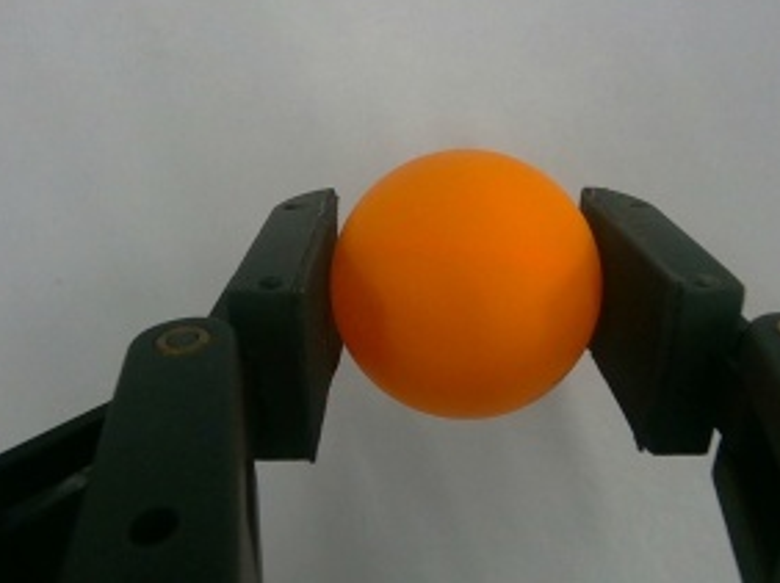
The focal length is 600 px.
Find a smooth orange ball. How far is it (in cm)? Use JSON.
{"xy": [463, 261], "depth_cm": 8.8}
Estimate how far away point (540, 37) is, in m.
0.14
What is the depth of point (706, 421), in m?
0.08
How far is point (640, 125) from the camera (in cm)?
14.1
